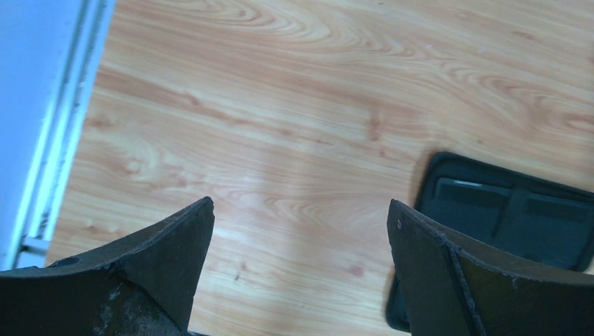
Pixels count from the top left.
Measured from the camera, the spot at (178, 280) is 10.6cm away.
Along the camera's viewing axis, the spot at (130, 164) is 34.0cm out.
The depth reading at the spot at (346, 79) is 35.2cm.
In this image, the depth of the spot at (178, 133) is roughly 34.3cm.
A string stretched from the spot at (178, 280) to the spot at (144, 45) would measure 32.5cm.
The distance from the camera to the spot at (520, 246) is 35.6cm.
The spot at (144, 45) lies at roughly 34.0cm from the camera.
